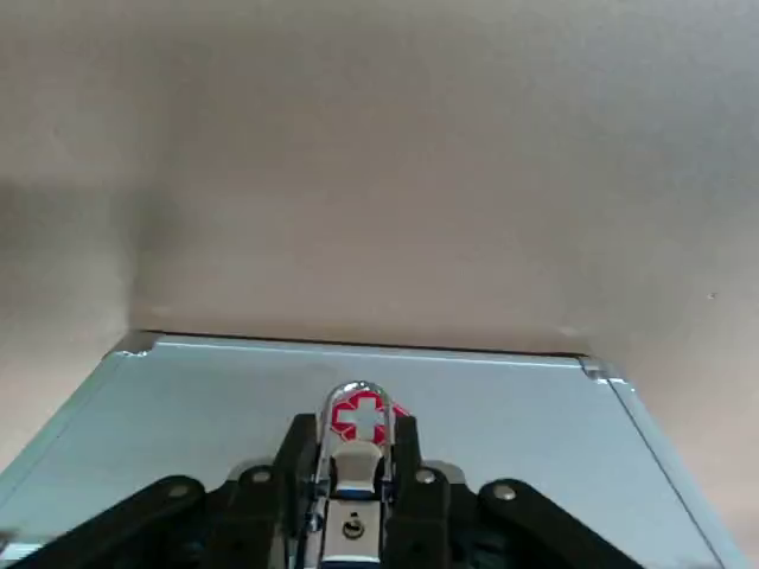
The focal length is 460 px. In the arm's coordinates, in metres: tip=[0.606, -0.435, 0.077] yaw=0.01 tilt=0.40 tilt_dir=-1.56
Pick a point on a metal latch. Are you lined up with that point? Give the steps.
Metal latch: at (352, 473)
Going straight down, the gripper lands at: (357, 440)
Error right in the image ≈ -0.001 m
Error up in the image ≈ -0.002 m
Image right, in the arm's axes = (cos(yaw), sin(yaw)) = (cos(0.01), sin(0.01)) = (1.000, 0.010)
Image up, in the arm's axes = (-sin(yaw), cos(yaw)) = (-0.010, 1.000)
Move = error right × image right + error up × image up = -0.001 × (1.000, 0.010) + (-0.002) × (-0.010, 1.000) = (-0.001, -0.002) m
New position = tip + move = (0.606, -0.435) + (-0.001, -0.002) = (0.605, -0.437) m
Distance to move = √((-0.001)² + (-0.002)²) = 0.002 m
Lined up (within 0.02 m)? 0.002 < 0.02, so yes
